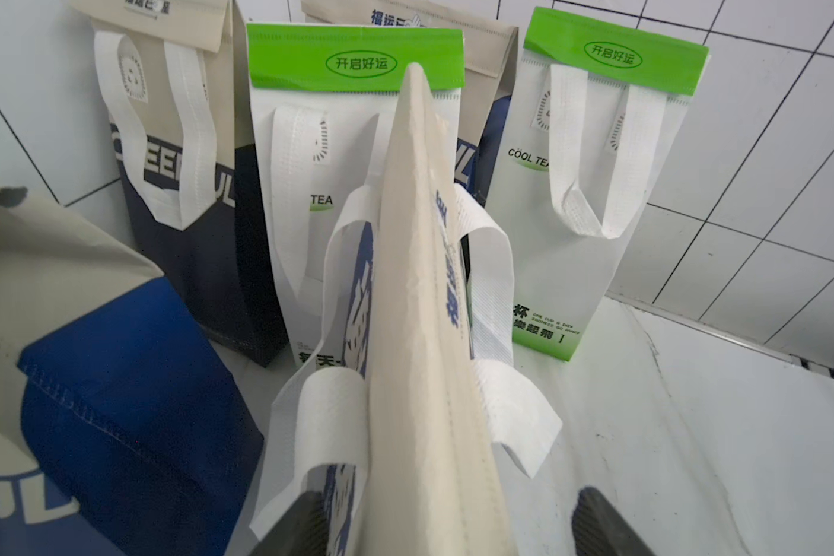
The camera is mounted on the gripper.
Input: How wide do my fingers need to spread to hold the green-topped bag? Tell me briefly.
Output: Probably around 0.110 metres.
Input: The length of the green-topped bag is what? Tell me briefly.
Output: Best guess, 0.261 metres.
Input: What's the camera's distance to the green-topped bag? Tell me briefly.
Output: 0.291 metres or so.
